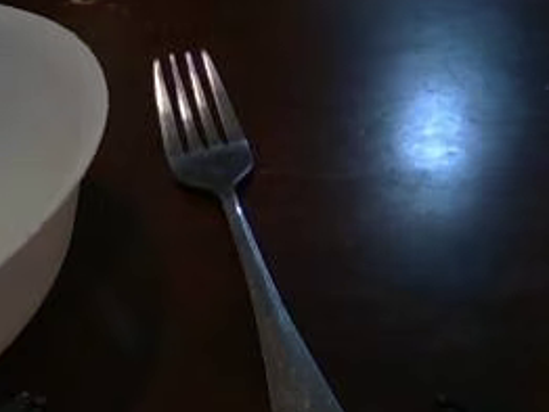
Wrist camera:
Need depth of the fork at (x=275, y=325) from the camera. (in millimeters) Answer: 194 millimetres.
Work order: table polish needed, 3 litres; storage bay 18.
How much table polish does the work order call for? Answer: The work order calls for 3 litres of table polish.
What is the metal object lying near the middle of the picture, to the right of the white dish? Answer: A fork
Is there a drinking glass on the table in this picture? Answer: No, there is no drinking glass in view.
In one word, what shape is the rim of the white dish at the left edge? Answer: Curved
